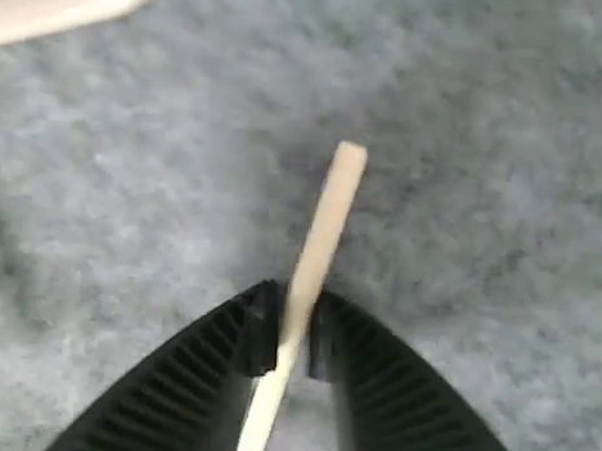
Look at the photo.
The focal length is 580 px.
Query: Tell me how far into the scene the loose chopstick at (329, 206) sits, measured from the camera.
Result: 0.112 metres
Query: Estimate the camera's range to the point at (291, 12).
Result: 0.107 metres
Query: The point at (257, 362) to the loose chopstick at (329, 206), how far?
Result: 0.033 metres
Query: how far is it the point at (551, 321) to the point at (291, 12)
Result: 0.079 metres
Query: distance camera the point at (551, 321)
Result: 0.115 metres
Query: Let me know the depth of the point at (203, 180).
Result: 0.118 metres
